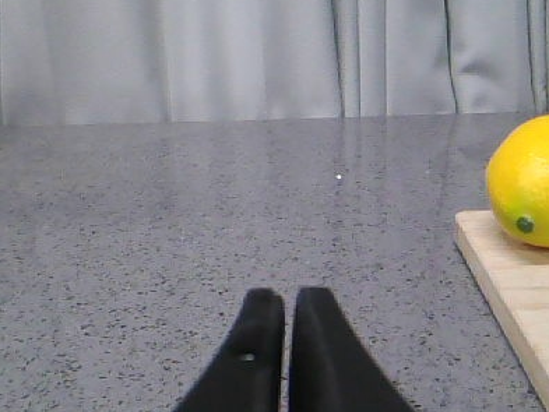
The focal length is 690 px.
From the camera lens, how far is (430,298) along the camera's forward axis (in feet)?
1.212

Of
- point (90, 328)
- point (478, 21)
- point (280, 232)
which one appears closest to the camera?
point (90, 328)

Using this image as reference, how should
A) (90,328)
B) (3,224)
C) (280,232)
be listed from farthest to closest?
(3,224), (280,232), (90,328)

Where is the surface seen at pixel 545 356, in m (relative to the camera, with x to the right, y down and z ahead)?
(0.109, 0.060, 0.284)

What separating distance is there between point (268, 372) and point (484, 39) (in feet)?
2.246

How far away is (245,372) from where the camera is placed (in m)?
0.087

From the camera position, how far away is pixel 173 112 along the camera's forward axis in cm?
76.2

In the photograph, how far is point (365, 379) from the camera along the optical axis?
0.283 feet

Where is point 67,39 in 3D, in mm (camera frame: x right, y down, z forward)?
(-217, -175, 719)

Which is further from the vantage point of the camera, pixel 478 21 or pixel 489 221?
pixel 478 21

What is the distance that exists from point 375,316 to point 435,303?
0.112 ft

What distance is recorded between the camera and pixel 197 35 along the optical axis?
73.8 cm

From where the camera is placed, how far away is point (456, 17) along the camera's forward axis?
0.714m

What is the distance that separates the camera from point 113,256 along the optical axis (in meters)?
0.440

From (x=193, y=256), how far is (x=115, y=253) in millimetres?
50

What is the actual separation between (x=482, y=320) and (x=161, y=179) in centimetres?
31.1

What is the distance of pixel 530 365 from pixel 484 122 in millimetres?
443

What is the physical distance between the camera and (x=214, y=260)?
0.426 m

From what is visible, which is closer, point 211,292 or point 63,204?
point 211,292

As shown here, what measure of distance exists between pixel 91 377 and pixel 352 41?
0.503 metres

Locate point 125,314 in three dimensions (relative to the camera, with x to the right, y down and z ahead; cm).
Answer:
(-7.8, 5.6, 37.1)

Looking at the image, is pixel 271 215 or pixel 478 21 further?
pixel 478 21

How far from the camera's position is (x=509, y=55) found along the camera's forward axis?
70.6 cm
